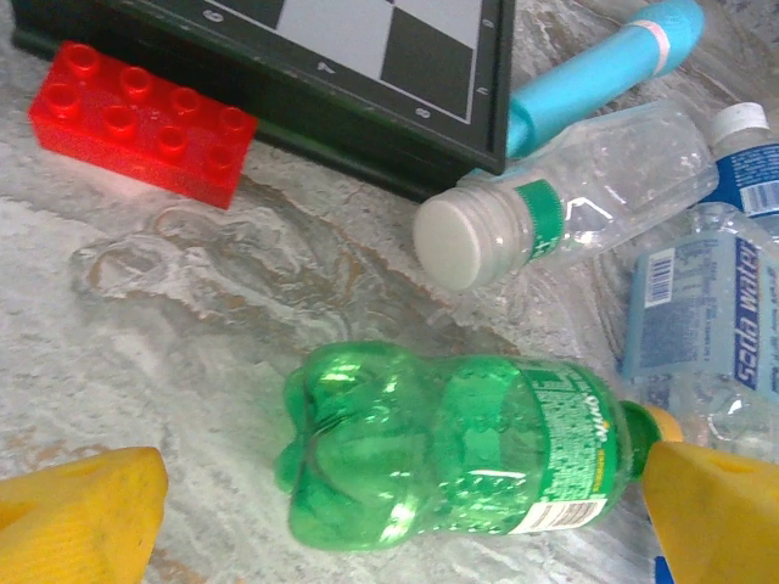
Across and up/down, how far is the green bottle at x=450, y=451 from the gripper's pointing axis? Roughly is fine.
The in-plane displacement from the gripper axis to the green bottle at x=450, y=451 amounts to 1 centimeter right and 3 centimeters down.
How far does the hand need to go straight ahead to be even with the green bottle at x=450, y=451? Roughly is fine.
Along where the gripper points, the separation between its tips and the green bottle at x=450, y=451 is 4 centimeters.
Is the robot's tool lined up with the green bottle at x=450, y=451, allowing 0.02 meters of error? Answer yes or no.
No.
